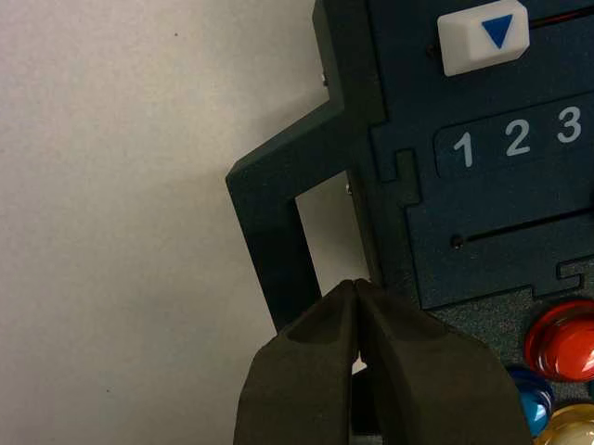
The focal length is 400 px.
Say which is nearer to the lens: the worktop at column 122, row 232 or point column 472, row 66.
Going with point column 472, row 66.
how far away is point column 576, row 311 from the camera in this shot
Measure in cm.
Approximately 12.4 cm.
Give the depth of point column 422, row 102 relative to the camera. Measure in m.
Approximately 0.102 m.
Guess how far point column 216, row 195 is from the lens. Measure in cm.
20.9 cm.
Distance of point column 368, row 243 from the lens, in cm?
Around 12.1 cm.
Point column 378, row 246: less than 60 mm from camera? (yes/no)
No
